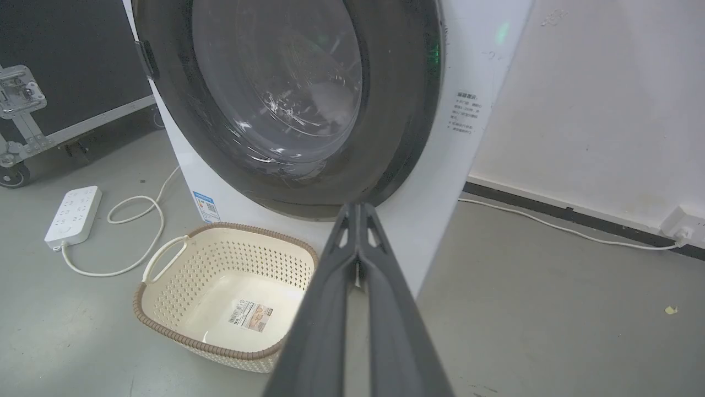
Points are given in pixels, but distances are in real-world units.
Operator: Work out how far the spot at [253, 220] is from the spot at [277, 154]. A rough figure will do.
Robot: About 227 millimeters
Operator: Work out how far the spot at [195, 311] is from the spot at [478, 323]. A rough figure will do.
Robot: About 637 millimeters
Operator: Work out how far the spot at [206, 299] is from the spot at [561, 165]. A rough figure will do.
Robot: About 1033 millimeters
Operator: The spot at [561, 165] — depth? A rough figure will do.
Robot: About 787 millimeters
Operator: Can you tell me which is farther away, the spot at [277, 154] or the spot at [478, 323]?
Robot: The spot at [478, 323]
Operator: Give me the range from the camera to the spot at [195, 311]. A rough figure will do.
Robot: About 586 millimeters
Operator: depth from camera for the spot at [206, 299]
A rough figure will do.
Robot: About 611 millimeters
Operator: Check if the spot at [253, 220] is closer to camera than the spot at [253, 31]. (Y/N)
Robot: N
